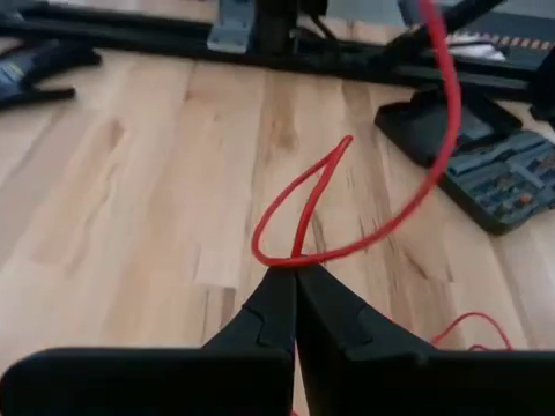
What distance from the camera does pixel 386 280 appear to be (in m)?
0.311

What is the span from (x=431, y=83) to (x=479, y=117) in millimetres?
74

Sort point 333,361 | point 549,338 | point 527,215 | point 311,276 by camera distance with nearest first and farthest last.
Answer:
point 333,361, point 311,276, point 549,338, point 527,215

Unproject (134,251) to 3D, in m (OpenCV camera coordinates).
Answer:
(-0.116, 0.035, 0.296)

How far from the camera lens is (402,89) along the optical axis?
50.2cm

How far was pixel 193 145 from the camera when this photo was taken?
386 mm

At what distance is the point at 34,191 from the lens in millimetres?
322

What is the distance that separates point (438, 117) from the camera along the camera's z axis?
0.454 meters

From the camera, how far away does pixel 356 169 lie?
39.3 cm

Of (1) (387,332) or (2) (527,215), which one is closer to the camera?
(1) (387,332)

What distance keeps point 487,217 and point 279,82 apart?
285 mm

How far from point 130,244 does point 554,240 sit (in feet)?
1.261

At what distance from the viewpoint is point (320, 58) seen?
494 mm

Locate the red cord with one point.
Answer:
(311, 208)

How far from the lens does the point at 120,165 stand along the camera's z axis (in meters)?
0.355

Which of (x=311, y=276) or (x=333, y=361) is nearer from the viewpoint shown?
(x=333, y=361)

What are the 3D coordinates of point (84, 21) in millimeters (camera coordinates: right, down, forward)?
(-267, -259, 503)

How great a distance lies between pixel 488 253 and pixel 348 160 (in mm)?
157
